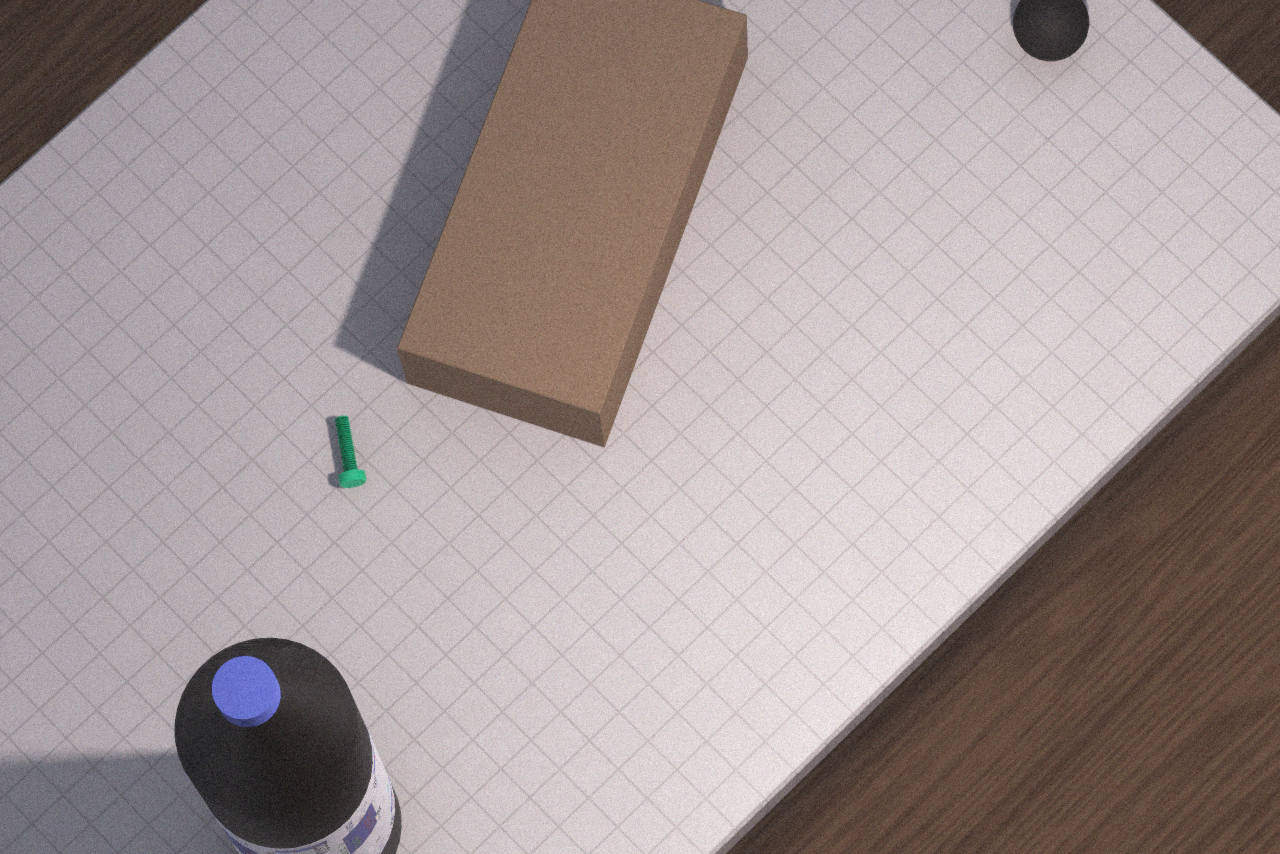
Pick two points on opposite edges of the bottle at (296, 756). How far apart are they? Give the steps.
Actual span ≈ 8.5 cm
Edge pixels: (203, 798), (365, 726)
Apparent span = sqrt((365 - 203)^2 + (798 - 726)^2) = 177 px
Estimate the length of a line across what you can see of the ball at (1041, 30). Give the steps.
Actual span ≈ 4.1 cm
Edge pixels: (1013, 30), (1087, 30)
Apparent span = 1087 - 1013 = 74 px
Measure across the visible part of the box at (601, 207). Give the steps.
Actual span ≈ 12.4 cm
Edge pixels: (470, 159), (681, 237)
Apparent span = sqrt((681 - 470)^2 + (237 - 159)^2) = 225 px
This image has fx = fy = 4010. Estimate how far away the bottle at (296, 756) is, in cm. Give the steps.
Distance = focal length * actual span / apparent span = 4010 * 8.5 / 177 = 192.6 cm
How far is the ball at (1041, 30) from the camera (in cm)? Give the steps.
Distance = focal length * actual span / apparent span = 4010 * 4.1 / 74 = 222.2 cm
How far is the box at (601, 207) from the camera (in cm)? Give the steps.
Distance = focal length * actual span / apparent span = 4010 * 12.4 / 225 = 221.0 cm
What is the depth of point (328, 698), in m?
1.910
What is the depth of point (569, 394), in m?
2.150
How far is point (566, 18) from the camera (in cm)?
221.6
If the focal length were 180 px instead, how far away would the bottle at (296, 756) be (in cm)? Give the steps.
Distance = focal length * actual span / apparent span = 180 * 8.5 / 177 = 8.6 cm
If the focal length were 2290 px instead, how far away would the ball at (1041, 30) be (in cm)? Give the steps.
Distance = focal length * actual span / apparent span = 2290 * 4.1 / 74 = 126.9 cm
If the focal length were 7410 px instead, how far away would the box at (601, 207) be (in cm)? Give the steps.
Distance = focal length * actual span / apparent span = 7410 * 12.4 / 225 = 408.4 cm
